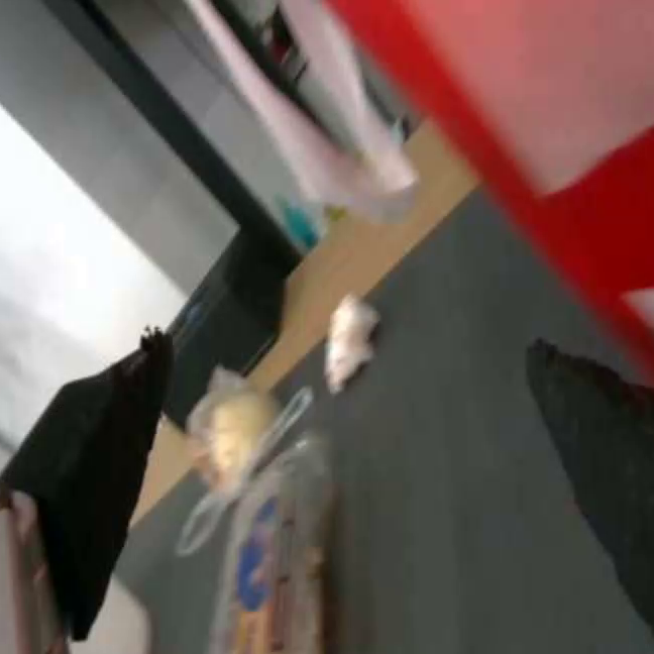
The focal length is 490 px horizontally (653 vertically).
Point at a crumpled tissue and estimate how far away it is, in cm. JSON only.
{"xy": [351, 336], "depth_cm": 43.1}
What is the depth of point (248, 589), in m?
0.341
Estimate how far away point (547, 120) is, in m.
0.076
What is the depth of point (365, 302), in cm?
49.9
